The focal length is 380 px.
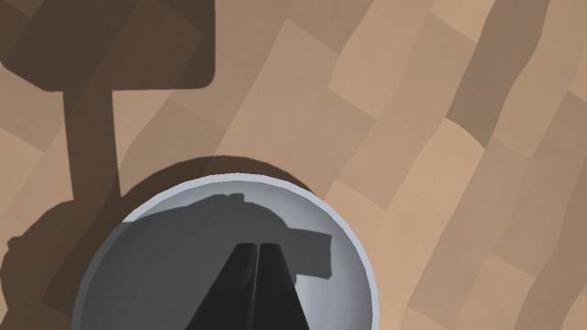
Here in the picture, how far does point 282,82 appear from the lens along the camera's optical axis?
0.19 metres

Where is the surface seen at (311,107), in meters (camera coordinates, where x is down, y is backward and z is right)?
(-0.029, -0.195, 0.009)

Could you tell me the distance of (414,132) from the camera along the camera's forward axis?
0.677ft

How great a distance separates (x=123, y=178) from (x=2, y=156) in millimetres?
50

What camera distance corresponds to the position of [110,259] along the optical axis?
0.15 metres

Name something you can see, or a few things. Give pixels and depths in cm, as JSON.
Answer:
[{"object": "bowl", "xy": [198, 240], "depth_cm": 17.9}]

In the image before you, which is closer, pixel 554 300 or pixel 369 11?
pixel 369 11

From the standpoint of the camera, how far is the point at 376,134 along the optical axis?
20.2cm

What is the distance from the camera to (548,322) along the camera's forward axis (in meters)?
0.22

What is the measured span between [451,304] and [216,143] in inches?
6.02

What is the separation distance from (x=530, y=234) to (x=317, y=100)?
0.478 ft

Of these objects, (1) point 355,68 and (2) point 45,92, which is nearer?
(2) point 45,92

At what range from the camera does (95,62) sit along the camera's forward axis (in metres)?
0.17

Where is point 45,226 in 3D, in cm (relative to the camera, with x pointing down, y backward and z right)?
(2.7, -17.0, -11.0)

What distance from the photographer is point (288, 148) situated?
19.3cm

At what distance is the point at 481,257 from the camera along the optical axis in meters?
0.21

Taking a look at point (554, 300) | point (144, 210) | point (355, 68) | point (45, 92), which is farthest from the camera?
point (554, 300)

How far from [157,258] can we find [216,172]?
4.7 centimetres
